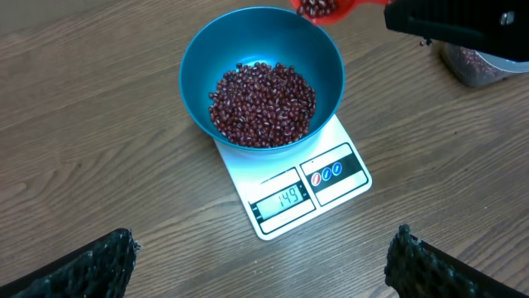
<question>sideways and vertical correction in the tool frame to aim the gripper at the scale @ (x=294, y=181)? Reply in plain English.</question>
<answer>It's 1.4 inches right and 4.0 inches down.</answer>
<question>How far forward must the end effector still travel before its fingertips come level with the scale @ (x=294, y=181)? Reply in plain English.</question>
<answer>About 7.9 inches along the axis.</answer>
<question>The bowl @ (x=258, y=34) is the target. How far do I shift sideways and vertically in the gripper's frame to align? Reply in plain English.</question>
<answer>Shift 0.4 inches left and 2.1 inches up.</answer>
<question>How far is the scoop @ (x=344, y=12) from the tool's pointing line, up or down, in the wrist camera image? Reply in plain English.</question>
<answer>3.0 inches up in the wrist view.</answer>
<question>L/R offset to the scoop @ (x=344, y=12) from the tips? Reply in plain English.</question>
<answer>2.3 inches right or so.</answer>
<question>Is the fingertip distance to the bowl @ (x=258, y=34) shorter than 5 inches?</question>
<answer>No.</answer>
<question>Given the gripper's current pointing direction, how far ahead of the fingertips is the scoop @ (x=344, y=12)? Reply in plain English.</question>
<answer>5.9 inches along the approach axis.</answer>
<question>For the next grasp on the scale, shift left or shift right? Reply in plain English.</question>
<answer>It's right for the scale.</answer>
